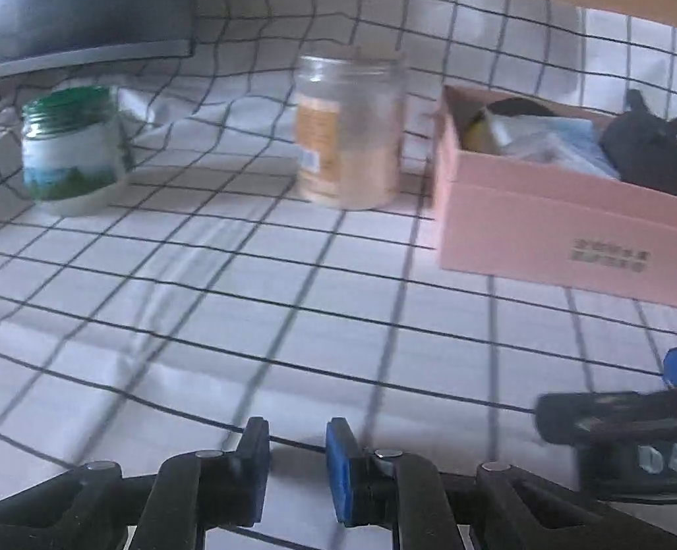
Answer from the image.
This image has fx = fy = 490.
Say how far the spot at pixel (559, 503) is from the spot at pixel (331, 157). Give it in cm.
Around 26.1 centimetres.
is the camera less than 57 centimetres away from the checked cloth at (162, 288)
Yes.
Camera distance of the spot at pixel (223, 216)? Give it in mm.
Around 312 millimetres.
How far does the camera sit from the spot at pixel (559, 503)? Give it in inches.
Around 2.9 inches.
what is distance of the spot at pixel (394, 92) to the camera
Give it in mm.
Around 286 millimetres.
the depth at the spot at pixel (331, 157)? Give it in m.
Around 0.306 metres.
